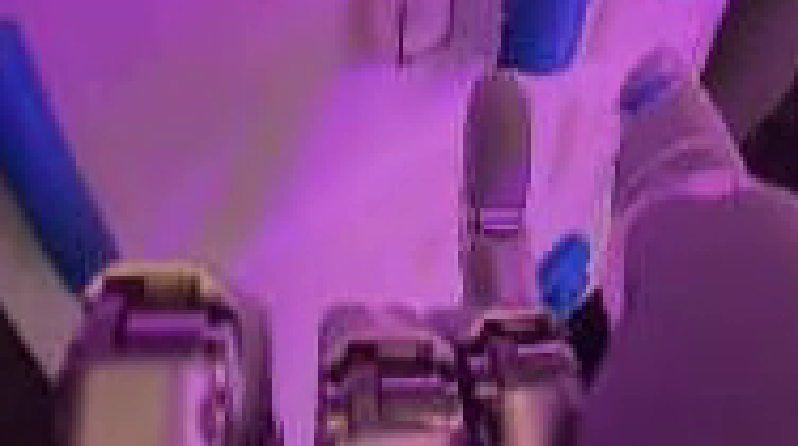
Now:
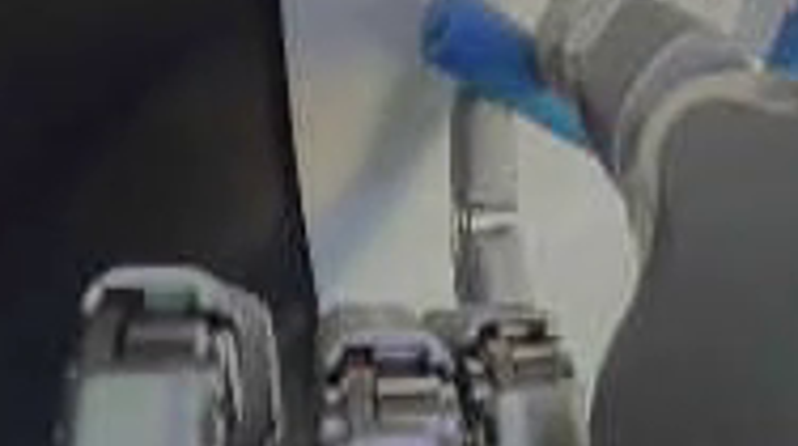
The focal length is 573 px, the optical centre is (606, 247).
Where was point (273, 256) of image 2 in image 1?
out of view
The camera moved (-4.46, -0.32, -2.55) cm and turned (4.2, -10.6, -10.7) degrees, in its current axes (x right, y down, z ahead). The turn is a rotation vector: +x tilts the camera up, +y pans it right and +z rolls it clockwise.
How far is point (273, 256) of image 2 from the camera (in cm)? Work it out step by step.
In image 1: out of view, so can't triangulate
Depth by eye ~ 13.7 cm
